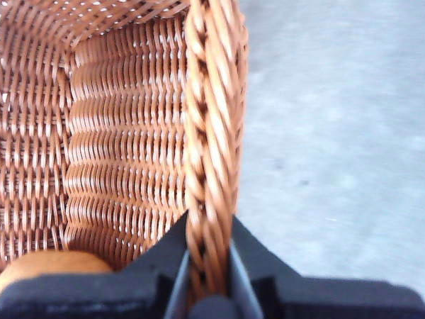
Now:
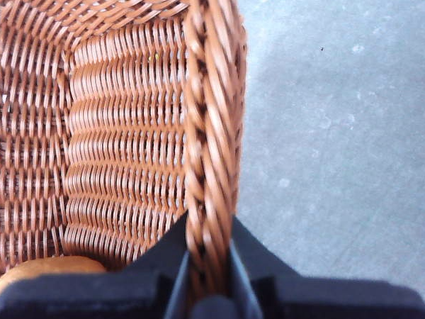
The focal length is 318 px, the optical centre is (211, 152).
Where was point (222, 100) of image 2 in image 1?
moved
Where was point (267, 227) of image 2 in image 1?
[383, 209]
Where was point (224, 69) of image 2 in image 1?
moved
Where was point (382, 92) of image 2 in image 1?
out of view
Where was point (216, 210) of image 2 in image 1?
moved
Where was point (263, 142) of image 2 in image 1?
[384, 74]
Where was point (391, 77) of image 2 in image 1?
out of view
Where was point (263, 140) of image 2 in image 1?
[385, 71]
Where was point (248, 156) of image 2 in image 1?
[357, 96]
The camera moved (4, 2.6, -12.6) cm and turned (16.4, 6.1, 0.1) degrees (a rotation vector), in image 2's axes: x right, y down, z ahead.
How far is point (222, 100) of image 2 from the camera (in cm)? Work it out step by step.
In image 1: it moved, so can't triangulate
Depth by eye ≈ 9.2 cm
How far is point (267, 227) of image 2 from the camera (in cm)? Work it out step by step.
In image 1: (383, 209)
Lens distortion: small
Corrected for the turn = (383, 209) rotated by (-16.4, -6.1, -0.1) degrees = (356, 305)
Disparity in x = 356 − 267 = 89 px
Pixels from centre = 356 − 211 = 145 px
Depth = (focal length × move right − pixels from centre × move ahead) / disparity = (318 × 4 − 145 × (-12.6)) / 89 = (1272 − (-1827)) / 89 = 3099 / 89 = 34.8 cm
